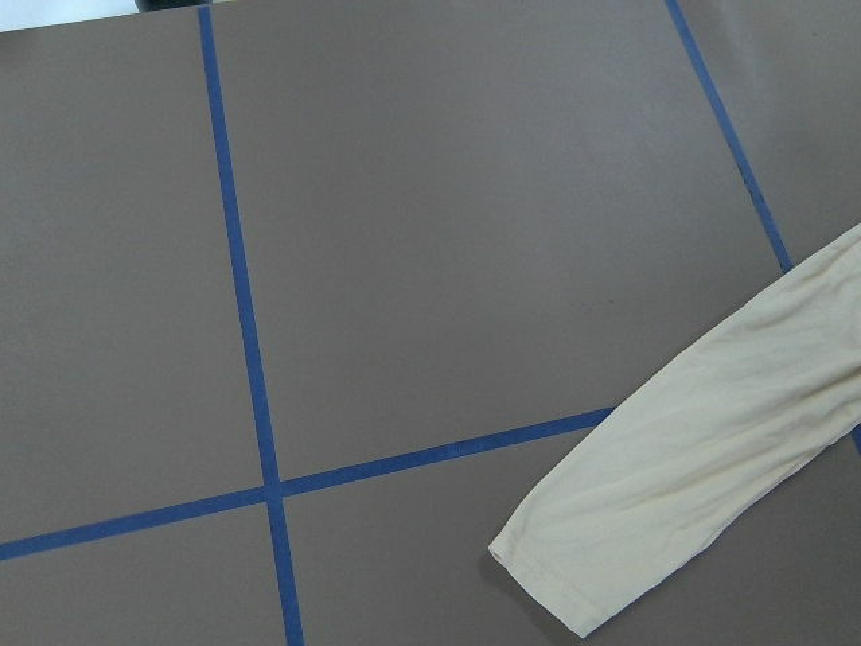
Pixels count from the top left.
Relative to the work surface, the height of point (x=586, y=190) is 0.0 cm.
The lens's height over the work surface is 42.0 cm.
